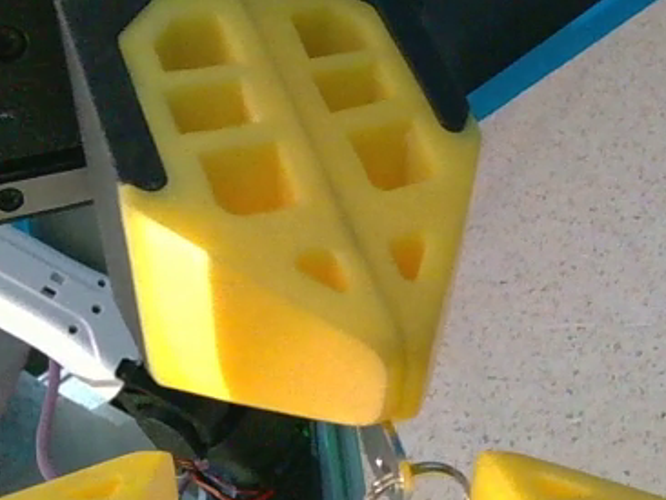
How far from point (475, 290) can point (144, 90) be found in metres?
0.453

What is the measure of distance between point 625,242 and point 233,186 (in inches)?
16.64

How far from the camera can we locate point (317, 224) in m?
0.085

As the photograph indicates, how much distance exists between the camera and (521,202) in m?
0.552

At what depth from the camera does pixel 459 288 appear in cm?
53.3

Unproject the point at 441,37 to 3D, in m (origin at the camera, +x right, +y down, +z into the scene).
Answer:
(0.107, -0.211, 0.700)

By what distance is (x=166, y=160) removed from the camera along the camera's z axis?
0.084 m

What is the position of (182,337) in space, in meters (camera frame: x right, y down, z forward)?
(-0.019, 0.011, 0.091)

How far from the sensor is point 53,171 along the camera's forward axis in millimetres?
142

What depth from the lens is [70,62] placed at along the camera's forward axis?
9.5cm

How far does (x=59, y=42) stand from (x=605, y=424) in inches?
14.06

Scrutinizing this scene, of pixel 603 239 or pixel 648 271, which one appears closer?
pixel 648 271

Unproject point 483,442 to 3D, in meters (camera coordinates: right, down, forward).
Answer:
(0.089, 0.115, 0.431)

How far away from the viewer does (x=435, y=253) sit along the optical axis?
8.7 cm

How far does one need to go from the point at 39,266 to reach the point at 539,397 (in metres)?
0.307

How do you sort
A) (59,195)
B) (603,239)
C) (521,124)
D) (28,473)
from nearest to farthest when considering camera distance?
1. (59,195)
2. (603,239)
3. (521,124)
4. (28,473)

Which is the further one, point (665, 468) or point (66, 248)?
point (66, 248)

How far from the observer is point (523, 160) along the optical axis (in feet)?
1.910

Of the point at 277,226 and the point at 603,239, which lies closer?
the point at 277,226

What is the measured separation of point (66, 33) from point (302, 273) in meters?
0.046

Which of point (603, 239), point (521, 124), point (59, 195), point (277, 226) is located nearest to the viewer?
point (277, 226)

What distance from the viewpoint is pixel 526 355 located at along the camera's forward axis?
0.454 meters
